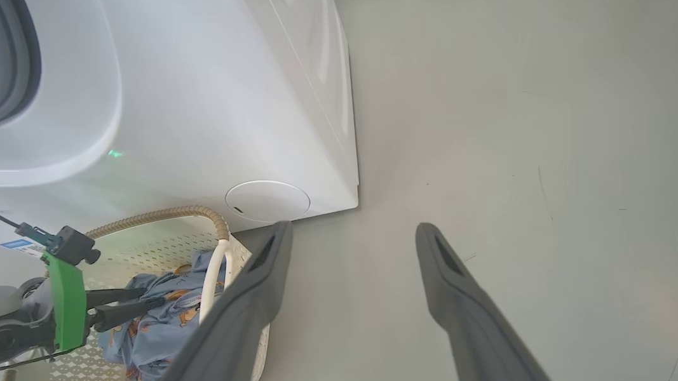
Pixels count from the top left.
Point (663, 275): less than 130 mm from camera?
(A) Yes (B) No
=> B
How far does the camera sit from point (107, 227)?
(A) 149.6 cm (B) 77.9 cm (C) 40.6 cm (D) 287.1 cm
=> C
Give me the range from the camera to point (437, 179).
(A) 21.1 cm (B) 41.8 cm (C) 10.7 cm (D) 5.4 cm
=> B
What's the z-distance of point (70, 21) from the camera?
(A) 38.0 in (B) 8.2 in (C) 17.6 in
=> B
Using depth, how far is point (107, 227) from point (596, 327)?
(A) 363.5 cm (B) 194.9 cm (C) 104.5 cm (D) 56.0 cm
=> D
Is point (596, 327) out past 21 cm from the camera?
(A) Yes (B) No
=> A
